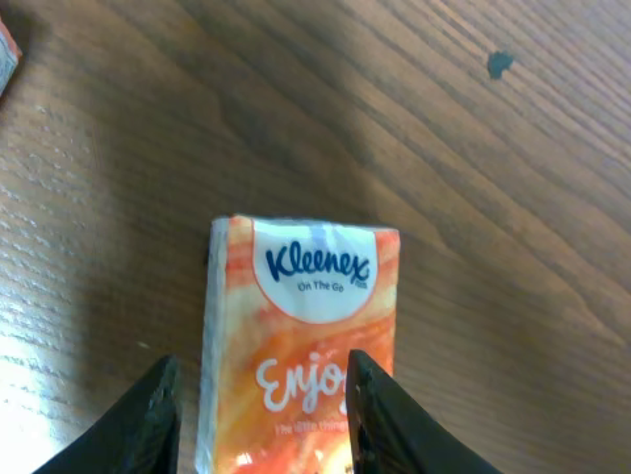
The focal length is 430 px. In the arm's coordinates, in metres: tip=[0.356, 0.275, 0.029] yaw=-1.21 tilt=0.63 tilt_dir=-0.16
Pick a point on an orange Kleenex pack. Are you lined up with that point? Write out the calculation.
Orange Kleenex pack: at (299, 316)
Spot straight below the gripper: (245, 385)
Offset right in the picture ≈ 0.014 m
Offset up in the picture ≈ 0.016 m
Picture right, in the arm's axes = (cos(yaw), sin(yaw)) = (cos(-1.21), sin(-1.21)) = (0.353, -0.936)
Picture up, in the arm's axes = (-sin(yaw), cos(yaw)) = (0.936, 0.353)
Move = offset right * picture right + offset up * picture up = 0.014 * (0.353, -0.936) + 0.016 * (0.936, 0.353) = (0.020, -0.007) m
New position = tip + move = (0.356, 0.275) + (0.020, -0.007) = (0.376, 0.268) m
Distance to move = sqrt(0.020^2 + (-0.007)^2) = 0.021 m
Lined up (within 0.02 m)? 0.021 >= 0.02, so no
